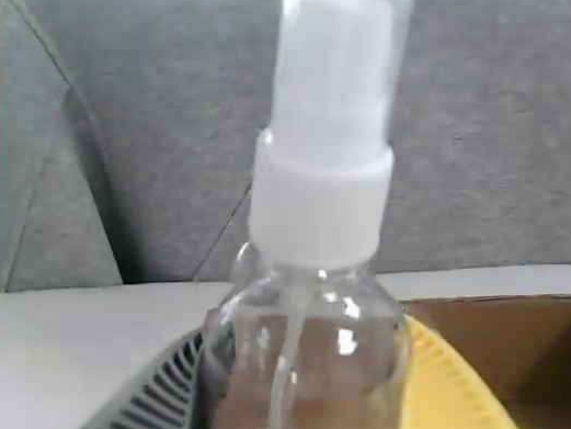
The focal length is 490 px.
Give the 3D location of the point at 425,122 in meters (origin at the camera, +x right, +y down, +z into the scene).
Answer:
(0.078, -0.051, 0.275)

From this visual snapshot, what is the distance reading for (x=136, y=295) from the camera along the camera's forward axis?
0.973 feet

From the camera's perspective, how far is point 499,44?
0.866ft

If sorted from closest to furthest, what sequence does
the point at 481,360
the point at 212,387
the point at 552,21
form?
the point at 212,387 < the point at 481,360 < the point at 552,21

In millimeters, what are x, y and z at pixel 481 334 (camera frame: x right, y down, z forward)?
(77, 47, 193)

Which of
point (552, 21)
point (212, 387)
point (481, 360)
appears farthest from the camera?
point (552, 21)

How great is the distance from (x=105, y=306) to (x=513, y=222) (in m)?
0.251

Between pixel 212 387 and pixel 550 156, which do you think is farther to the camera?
pixel 550 156

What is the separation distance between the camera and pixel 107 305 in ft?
0.941

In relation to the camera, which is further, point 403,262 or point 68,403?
point 403,262

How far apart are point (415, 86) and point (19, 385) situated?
24.5 cm

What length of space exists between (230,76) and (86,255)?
13.3 centimetres

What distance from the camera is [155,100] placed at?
263 millimetres

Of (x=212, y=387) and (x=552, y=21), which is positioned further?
(x=552, y=21)

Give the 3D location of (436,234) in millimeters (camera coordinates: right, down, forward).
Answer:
(93, 12, 304)

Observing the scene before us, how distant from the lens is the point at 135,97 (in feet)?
0.861

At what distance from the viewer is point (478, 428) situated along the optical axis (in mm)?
83

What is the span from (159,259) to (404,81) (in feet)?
0.575

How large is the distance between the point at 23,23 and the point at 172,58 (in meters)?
0.073

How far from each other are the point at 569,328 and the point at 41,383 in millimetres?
228

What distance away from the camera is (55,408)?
0.213 metres

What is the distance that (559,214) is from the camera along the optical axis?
12.24 inches

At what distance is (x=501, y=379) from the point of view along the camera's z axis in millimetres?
199
